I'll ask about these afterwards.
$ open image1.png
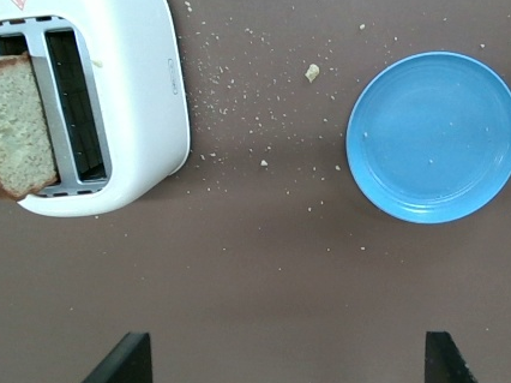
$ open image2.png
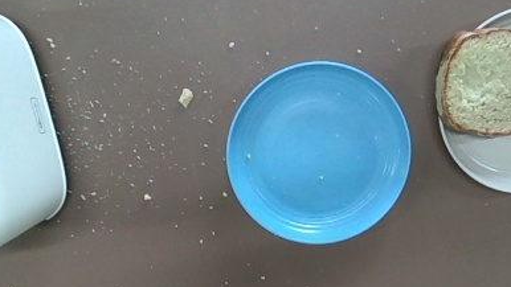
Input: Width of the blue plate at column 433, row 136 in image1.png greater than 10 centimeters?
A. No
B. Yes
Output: B
